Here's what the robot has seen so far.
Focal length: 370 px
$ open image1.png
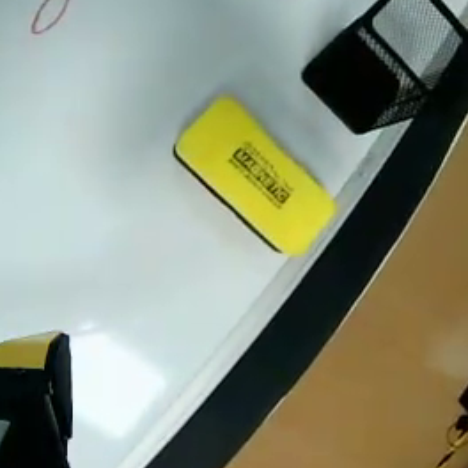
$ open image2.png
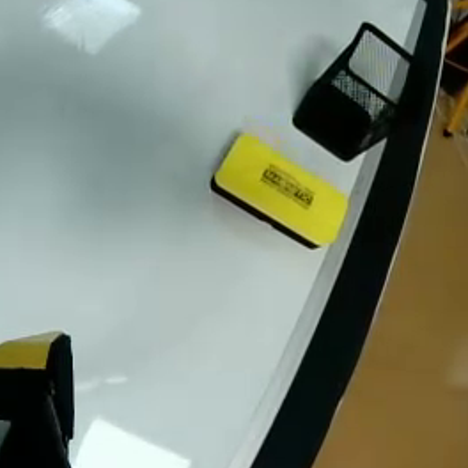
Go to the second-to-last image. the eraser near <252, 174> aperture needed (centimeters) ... 5.1
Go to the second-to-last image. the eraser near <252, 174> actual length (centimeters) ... 11.2
